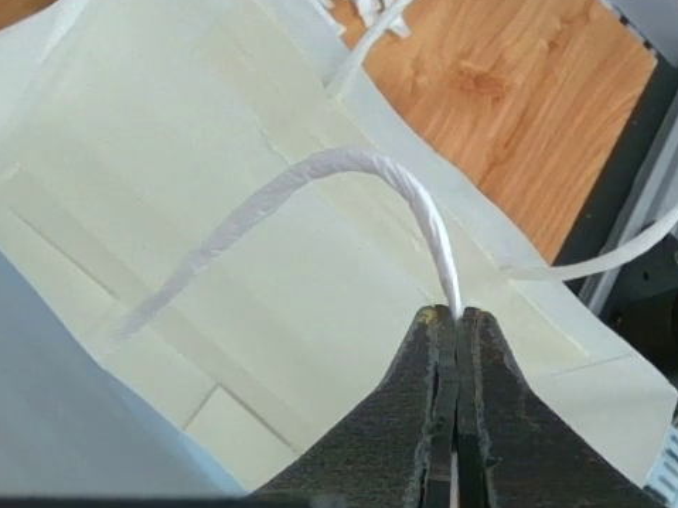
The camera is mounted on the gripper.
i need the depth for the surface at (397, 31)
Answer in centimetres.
60.8 centimetres
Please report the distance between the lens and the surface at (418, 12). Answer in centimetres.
62.7 centimetres
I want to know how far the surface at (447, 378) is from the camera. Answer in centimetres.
11.0 centimetres
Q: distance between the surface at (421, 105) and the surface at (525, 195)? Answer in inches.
3.8 inches
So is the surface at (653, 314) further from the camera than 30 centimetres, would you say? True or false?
true
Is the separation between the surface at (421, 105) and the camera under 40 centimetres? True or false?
false
